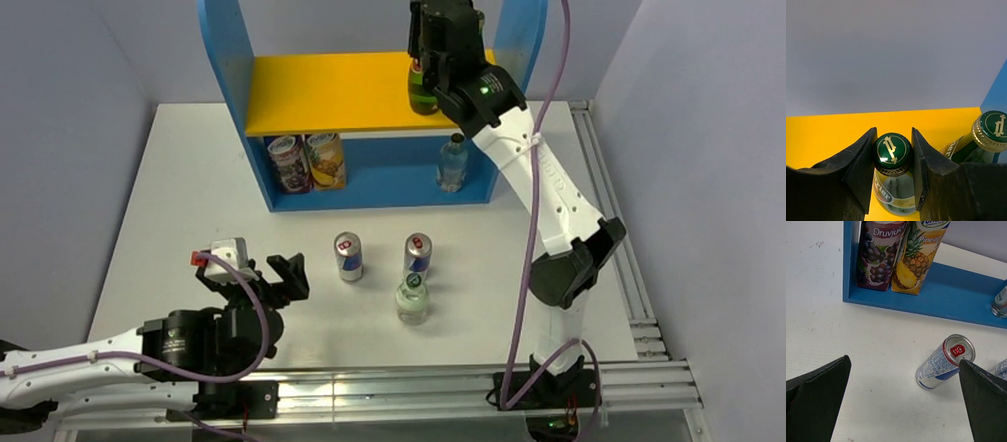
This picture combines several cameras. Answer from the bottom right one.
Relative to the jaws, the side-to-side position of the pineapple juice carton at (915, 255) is 0.3 inches to the right.
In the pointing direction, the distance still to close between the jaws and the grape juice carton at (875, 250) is 10.5 inches.
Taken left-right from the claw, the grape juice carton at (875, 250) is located 2.5 inches to the left.
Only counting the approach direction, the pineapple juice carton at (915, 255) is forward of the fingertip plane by 11.2 inches.
